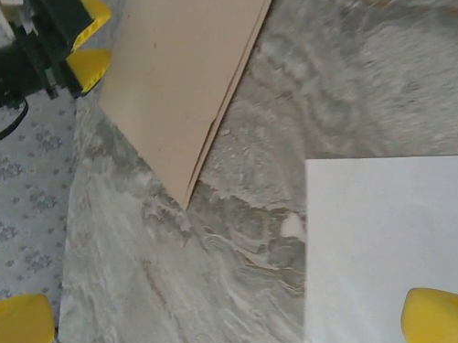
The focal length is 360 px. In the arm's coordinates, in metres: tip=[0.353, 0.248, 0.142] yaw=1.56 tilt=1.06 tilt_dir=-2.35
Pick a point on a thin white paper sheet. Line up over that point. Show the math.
Thin white paper sheet: pixel (399, 225)
Where the gripper would land: (432, 277)
Error right in the image ≈ -0.012 m
Error up in the image ≈ 0.025 m
Image right, in the arm's axes = (cos(yaw), sin(yaw)) = (cos(1.56), sin(1.56)) = (0.011, 1.000)
Image up, in the arm's axes = (-sin(yaw), cos(yaw)) = (-1.000, 0.011)
Move = error right × image right + error up × image up = -0.012 × (0.011, 1.000) + 0.025 × (-1.000, 0.011) = (-0.025, -0.012) m
Goal = tip + move = (0.353, 0.248) + (-0.025, -0.012) = (0.328, 0.236) m
Distance to move = √((-0.025)² + (-0.012)²) = 0.028 m
Lined up before moving (within 0.02 m)? 0.028 ≥ 0.02, so no
